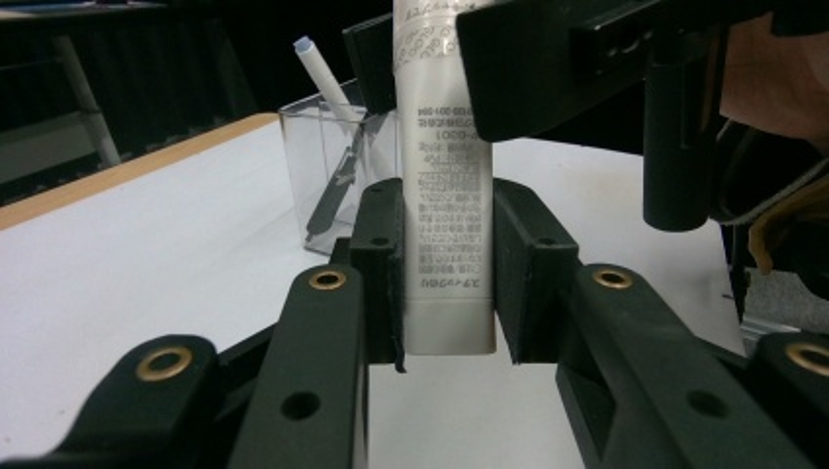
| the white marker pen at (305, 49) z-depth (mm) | 266 |
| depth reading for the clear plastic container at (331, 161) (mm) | 258 |
